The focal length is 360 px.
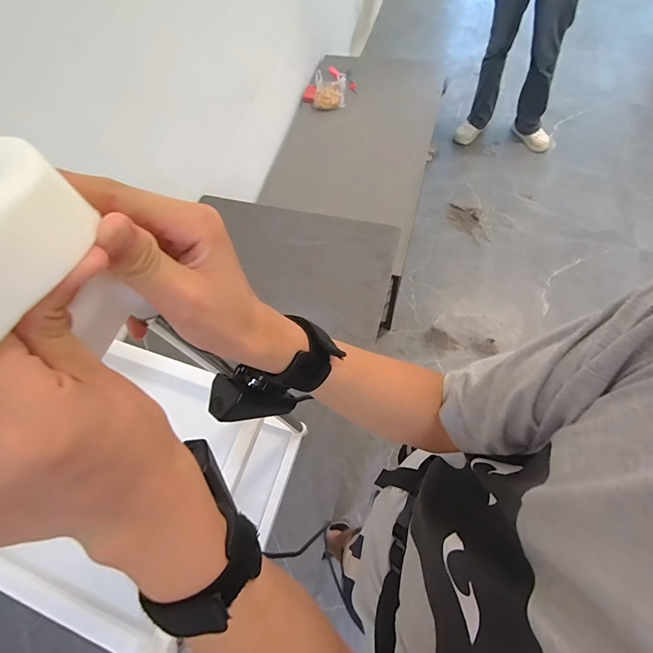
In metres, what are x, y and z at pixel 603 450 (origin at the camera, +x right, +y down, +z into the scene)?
(0.156, 0.070, 0.206)

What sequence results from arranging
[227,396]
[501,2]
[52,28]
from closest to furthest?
[227,396] < [52,28] < [501,2]

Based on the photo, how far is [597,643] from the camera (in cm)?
16.9

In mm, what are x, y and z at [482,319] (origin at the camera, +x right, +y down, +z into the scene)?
(679, -32, 1586)

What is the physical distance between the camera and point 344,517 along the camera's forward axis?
1.26m

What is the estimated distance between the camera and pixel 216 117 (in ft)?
4.69

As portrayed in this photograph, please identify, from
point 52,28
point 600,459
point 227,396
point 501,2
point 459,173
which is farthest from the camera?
point 459,173

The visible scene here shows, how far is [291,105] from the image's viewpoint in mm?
1522

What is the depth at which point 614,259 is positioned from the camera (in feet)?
5.56

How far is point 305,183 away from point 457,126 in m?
1.10

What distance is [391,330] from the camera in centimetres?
159.7

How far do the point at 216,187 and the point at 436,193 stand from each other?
42.69 inches

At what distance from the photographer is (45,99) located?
1311 millimetres

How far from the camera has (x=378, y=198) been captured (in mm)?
1761

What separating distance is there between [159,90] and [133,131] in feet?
0.62

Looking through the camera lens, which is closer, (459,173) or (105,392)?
(105,392)

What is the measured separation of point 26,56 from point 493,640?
188.2 cm

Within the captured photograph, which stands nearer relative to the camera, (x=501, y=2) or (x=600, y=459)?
(x=600, y=459)

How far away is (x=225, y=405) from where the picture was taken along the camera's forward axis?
10.40 inches

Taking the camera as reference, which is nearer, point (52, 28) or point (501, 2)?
point (52, 28)

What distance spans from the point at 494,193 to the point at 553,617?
2030 mm

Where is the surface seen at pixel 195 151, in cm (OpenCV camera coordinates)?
(-53.3, -71.1, 148.5)

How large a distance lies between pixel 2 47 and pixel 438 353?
1.91 metres
